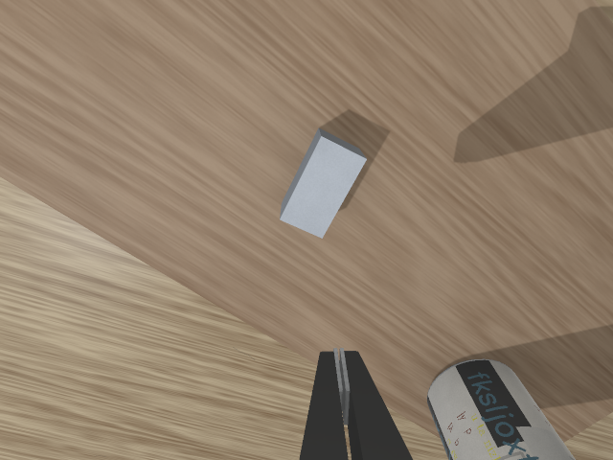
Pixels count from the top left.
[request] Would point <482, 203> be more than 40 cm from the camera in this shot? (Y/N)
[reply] N
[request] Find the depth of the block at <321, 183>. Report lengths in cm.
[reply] 17.4 cm
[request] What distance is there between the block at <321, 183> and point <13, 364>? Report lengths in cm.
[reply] 25.0 cm
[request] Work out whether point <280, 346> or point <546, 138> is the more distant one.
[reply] point <280, 346>
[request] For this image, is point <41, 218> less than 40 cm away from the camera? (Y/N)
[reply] Y
